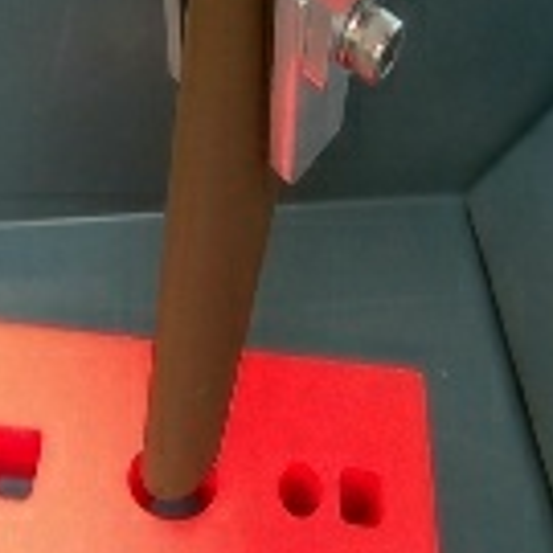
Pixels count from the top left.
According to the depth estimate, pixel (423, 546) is 26.8cm from the camera.
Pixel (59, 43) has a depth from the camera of 32.6cm.
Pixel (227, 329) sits 18.1cm from the camera.
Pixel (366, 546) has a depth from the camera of 26.6cm.
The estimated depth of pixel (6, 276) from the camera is 35.8cm.
